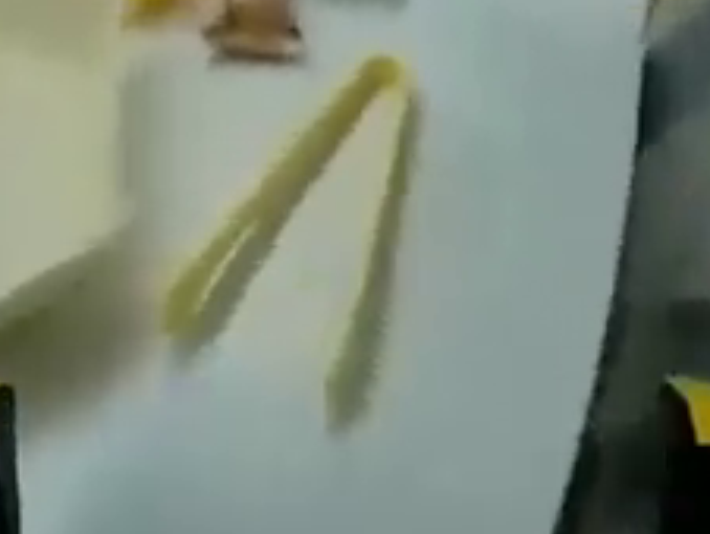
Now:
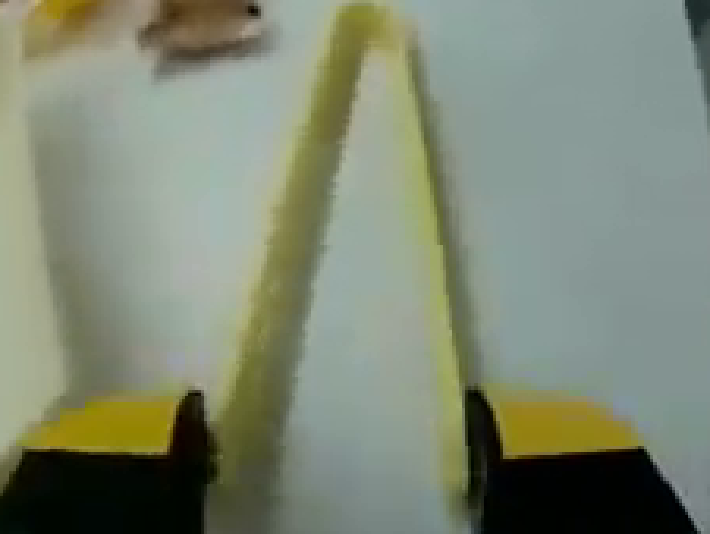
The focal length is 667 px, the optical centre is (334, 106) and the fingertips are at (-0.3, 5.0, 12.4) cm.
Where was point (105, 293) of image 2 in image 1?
[139, 215]
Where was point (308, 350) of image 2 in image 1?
[248, 293]
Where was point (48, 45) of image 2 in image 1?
[134, 19]
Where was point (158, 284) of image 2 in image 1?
[175, 217]
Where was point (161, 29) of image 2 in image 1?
[221, 31]
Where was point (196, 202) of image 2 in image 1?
[220, 162]
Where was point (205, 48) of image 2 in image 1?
[253, 53]
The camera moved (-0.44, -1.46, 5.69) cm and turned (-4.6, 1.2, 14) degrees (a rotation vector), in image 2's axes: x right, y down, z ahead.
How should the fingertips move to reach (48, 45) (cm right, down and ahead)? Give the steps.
Same point in image 1: (134, 19)
Lens distortion: too large to triangulate
Depth: about 21.9 cm
Right of the camera: about -10.1 cm
Down from the camera: about -2.2 cm
Offset = (right, down, depth) - fingertips = (-10.1, -2.2, 21.9) - (-0.3, 5.0, 12.4) = (-9.8, -7.2, 9.5) cm
Would the fingertips close on that exact spot? no
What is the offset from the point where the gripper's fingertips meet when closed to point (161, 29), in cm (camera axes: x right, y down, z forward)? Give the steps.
Same point in image 1: (221, 31)
Lens distortion: too large to triangulate
Depth: about 20.2 cm
Right of the camera: about -5.4 cm
Down from the camera: about -2.4 cm
Offset = (right, down, depth) - fingertips = (-5.4, -2.4, 20.2) - (-0.3, 5.0, 12.4) = (-5.1, -7.4, 7.8) cm
Would the fingertips close on that exact spot? no
